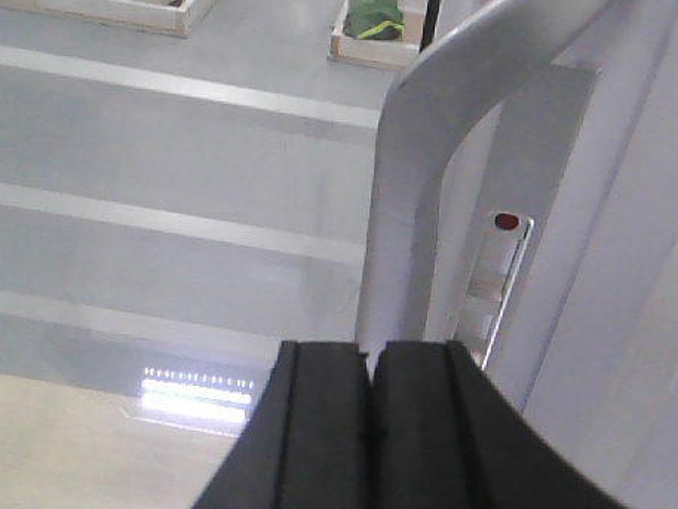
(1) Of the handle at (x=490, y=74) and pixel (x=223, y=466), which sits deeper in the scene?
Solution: Between the handle at (x=490, y=74) and pixel (x=223, y=466), the object deeper in the scene is the handle at (x=490, y=74).
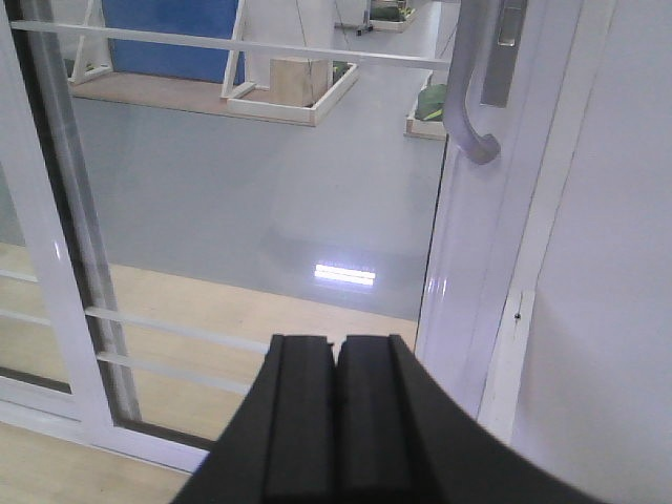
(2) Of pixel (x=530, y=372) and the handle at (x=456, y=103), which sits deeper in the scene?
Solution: Between pixel (x=530, y=372) and the handle at (x=456, y=103), the object deeper in the scene is pixel (x=530, y=372).
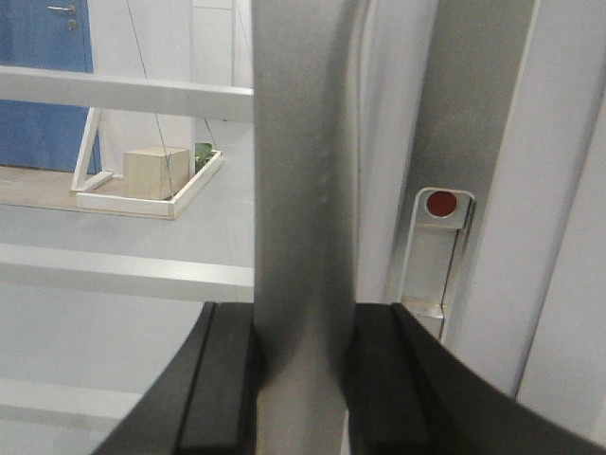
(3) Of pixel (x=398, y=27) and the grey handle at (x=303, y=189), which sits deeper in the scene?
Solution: Between pixel (x=398, y=27) and the grey handle at (x=303, y=189), the object deeper in the scene is pixel (x=398, y=27).
